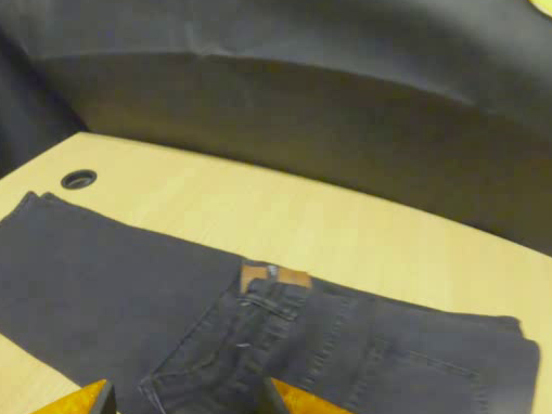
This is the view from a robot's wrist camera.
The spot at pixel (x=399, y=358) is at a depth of 249 millimeters.
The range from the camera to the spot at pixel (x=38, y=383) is 197 millimeters.
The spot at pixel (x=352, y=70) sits 393 millimeters from the camera.
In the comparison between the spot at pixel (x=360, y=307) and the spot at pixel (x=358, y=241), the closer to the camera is the spot at pixel (x=360, y=307).
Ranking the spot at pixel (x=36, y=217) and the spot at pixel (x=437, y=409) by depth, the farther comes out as the spot at pixel (x=36, y=217).
